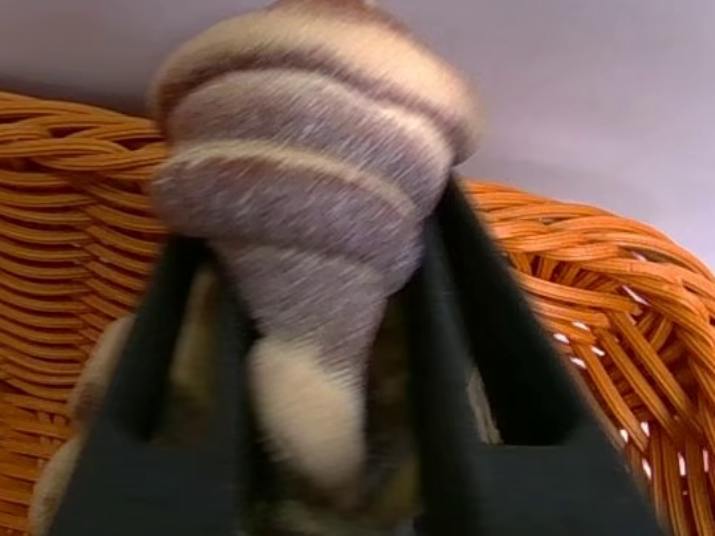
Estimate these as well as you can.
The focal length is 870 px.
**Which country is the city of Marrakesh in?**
Marrakesh is in Morocco.

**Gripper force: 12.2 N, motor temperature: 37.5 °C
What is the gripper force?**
The gripper force is 12.2 N.

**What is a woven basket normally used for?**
It is normally used for holding, storing or carrying things.

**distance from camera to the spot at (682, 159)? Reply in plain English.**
Along the camera's viewing axis, the spot at (682, 159) is 190 millimeters out.

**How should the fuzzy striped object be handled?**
Grip it gently but firmly around its soft body so it doesn't slip or get crushed.

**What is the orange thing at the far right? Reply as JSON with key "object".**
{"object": "wicker basket"}

